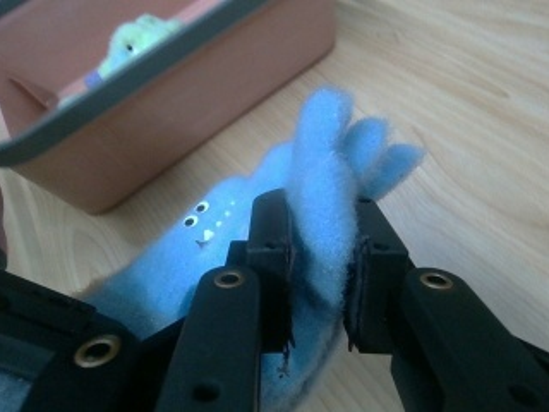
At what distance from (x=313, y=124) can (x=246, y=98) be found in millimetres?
198

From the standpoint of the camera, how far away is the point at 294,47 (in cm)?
27.1

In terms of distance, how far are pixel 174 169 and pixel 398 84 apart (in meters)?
0.17

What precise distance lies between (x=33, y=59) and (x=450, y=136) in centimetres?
35.4

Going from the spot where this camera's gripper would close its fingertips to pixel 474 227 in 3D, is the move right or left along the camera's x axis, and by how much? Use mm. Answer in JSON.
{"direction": "right", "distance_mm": 100}

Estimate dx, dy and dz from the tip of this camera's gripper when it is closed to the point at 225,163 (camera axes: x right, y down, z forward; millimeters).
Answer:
(-44, -37, 157)

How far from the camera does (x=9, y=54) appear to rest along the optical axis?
320 millimetres

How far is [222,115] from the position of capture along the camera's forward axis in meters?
0.28

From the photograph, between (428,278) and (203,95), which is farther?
(203,95)

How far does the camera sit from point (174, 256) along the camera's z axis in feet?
0.33

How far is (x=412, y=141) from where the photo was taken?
0.24m

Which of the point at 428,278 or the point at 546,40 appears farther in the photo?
the point at 546,40

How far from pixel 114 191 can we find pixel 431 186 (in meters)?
0.21

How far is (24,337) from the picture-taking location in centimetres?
7.2

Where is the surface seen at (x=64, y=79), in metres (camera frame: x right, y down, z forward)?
(-0.203, -0.122, 0.358)

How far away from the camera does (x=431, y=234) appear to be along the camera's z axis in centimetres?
20.6

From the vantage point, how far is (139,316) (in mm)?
96

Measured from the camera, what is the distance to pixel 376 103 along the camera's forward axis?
26.3 centimetres

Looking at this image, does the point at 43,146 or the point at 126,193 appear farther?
the point at 126,193

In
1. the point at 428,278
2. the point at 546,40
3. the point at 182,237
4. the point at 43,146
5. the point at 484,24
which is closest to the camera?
the point at 428,278

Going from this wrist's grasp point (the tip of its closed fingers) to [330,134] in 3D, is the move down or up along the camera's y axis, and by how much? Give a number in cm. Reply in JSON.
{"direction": "up", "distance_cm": 2.4}

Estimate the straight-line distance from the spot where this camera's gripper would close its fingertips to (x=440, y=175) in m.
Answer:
0.14

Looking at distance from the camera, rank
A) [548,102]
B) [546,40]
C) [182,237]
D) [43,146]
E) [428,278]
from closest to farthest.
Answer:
[428,278]
[182,237]
[43,146]
[548,102]
[546,40]

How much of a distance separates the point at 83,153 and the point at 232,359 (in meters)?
0.21

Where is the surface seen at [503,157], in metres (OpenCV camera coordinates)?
(0.135, -0.029, 0.218)

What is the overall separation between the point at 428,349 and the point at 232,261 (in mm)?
41

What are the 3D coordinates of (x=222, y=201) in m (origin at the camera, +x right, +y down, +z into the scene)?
(-0.016, -0.001, 0.113)
